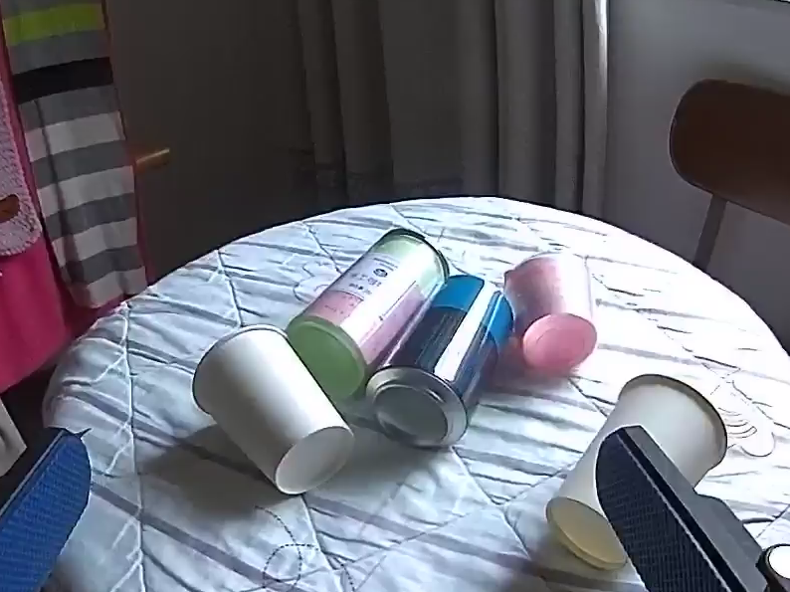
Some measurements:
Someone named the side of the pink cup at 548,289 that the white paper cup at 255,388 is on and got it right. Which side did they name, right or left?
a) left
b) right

a

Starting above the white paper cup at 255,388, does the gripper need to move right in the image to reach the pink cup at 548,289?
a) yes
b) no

a

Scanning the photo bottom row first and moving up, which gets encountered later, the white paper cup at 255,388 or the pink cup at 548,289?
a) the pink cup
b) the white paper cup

a

